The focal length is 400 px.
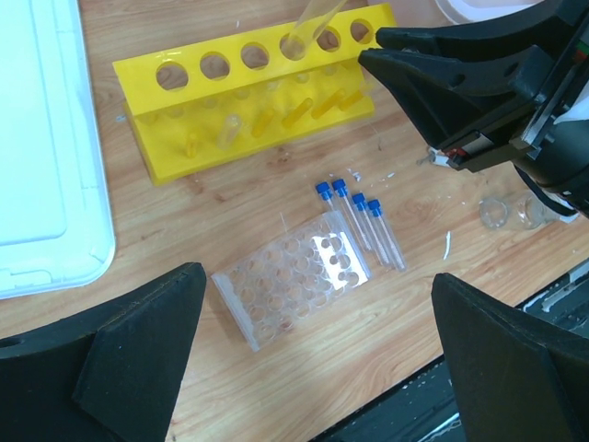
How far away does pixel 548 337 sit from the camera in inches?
3.18

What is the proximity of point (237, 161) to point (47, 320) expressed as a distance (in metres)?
0.213

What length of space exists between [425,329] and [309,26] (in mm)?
333

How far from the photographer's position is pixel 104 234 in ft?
1.134

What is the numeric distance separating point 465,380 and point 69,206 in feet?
1.098

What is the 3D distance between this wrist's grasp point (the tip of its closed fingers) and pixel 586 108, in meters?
0.134

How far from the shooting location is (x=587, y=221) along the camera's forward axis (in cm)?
51.2

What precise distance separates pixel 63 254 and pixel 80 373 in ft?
0.994

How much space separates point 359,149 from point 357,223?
0.079m

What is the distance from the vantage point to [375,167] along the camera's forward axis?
1.405 feet

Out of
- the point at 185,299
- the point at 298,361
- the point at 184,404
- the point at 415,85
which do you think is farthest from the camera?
the point at 298,361

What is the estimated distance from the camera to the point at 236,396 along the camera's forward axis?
37.9 centimetres

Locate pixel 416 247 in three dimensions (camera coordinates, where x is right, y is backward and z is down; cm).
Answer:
(13.7, -43.8, 2.9)

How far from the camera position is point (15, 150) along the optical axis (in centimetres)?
33.6

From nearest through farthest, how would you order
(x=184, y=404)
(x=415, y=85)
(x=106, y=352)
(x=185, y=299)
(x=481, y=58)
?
1. (x=106, y=352)
2. (x=185, y=299)
3. (x=481, y=58)
4. (x=415, y=85)
5. (x=184, y=404)

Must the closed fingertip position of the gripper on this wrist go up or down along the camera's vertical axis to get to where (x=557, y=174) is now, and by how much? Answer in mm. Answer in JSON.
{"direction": "up", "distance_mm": 45}

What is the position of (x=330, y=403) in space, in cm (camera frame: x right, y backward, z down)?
(3.8, -40.4, 18.8)

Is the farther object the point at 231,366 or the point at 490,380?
the point at 231,366

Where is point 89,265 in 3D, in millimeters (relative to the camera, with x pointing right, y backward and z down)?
(-172, -343, 38)

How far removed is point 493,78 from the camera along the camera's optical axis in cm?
18.0

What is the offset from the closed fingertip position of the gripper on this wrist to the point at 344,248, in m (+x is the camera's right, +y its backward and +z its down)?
(0.044, -0.256, 0.008)

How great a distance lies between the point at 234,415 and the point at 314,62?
32.6 cm

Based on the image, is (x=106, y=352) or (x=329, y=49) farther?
(x=329, y=49)

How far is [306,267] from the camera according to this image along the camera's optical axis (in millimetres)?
396

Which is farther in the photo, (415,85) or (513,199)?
(513,199)

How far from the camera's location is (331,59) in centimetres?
32.0

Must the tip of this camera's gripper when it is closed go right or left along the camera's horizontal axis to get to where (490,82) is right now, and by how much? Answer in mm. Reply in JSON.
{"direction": "right", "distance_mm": 84}
